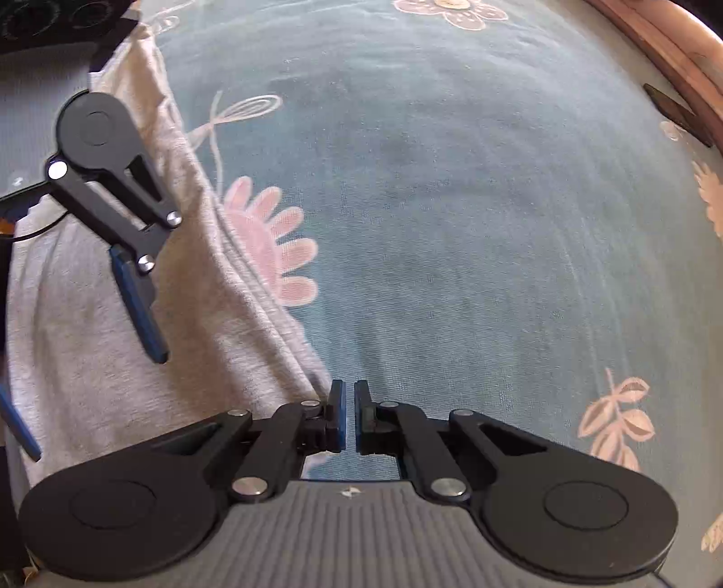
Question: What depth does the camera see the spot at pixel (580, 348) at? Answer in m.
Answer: Close to 0.192 m.

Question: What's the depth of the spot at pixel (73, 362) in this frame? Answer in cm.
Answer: Somewhere near 19.3 cm.

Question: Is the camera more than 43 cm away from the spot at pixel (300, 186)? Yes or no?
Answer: No.

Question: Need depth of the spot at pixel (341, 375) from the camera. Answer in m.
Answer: Roughly 0.196 m.

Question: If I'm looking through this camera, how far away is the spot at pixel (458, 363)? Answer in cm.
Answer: Its depth is about 19.5 cm.

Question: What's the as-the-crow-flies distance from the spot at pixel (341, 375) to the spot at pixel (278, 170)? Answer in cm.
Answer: 15.7 cm or so.

